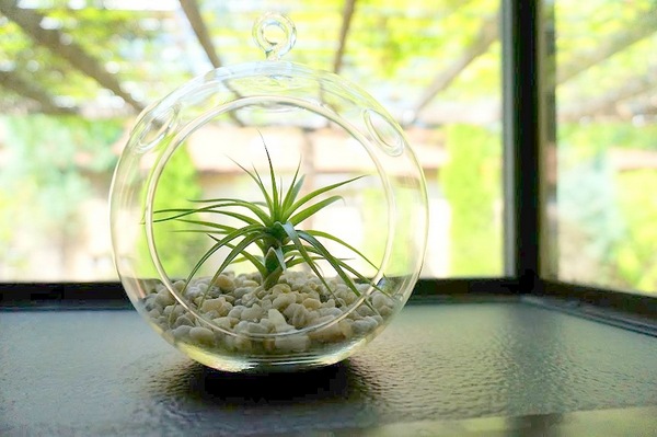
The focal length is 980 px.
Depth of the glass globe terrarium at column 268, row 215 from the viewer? approx. 30.7 cm
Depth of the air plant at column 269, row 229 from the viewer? approx. 30.3 cm
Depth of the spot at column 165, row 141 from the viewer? approx. 32.1 cm
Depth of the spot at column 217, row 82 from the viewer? approx. 31.8 cm
